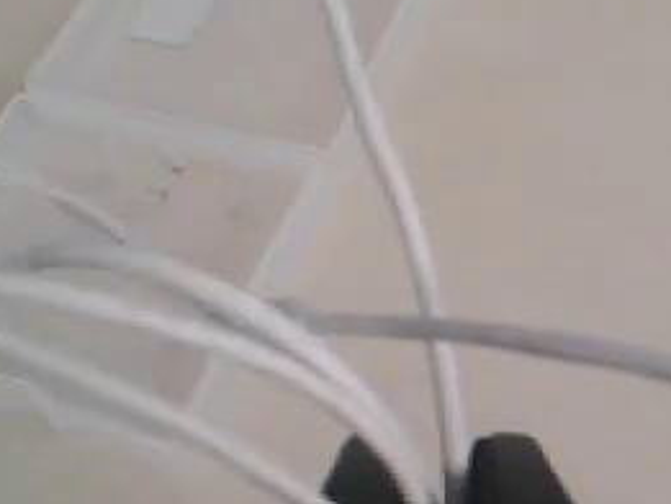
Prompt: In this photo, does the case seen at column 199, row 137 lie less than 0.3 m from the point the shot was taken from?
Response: nope

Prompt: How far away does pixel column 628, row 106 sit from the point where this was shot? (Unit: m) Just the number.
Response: 0.364

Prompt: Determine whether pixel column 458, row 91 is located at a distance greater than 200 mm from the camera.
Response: yep

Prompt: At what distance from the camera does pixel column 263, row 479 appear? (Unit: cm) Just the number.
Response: 32.6

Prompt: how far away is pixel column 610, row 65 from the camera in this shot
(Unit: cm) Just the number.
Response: 37.3

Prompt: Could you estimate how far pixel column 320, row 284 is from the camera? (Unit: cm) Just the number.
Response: 35.9

